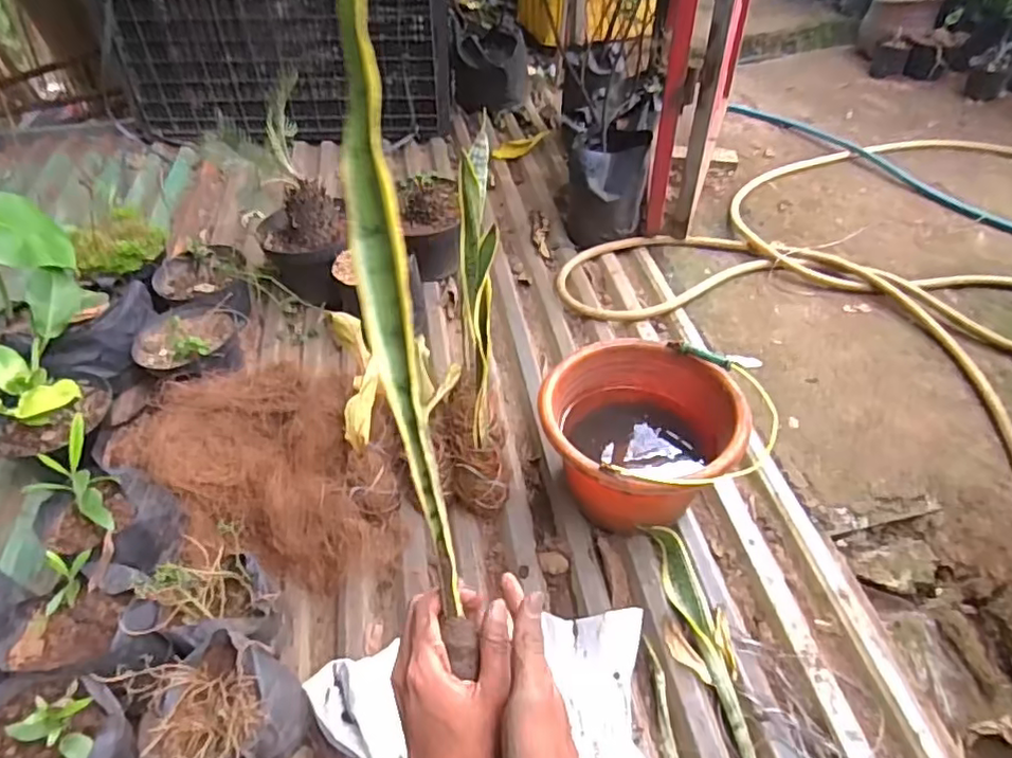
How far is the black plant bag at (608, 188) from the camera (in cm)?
141.2
